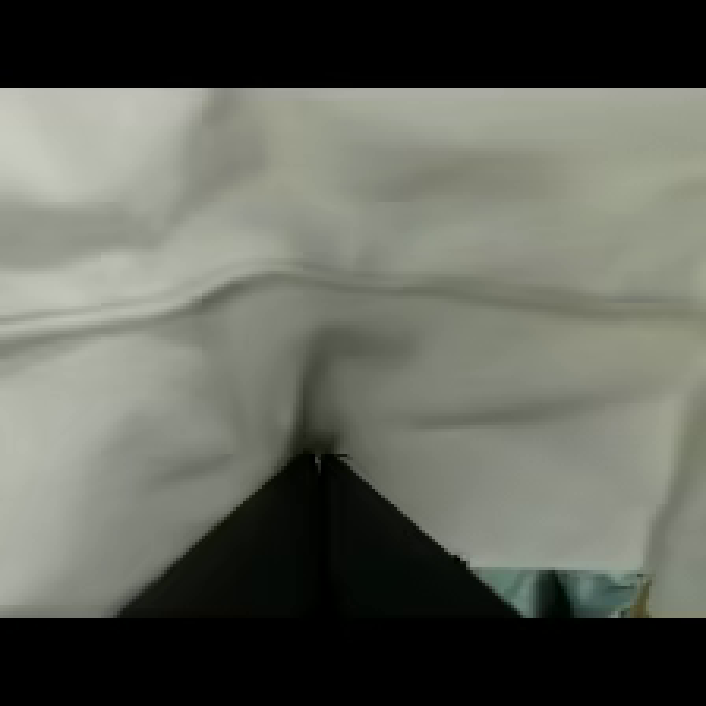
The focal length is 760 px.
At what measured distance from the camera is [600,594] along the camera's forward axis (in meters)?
0.439
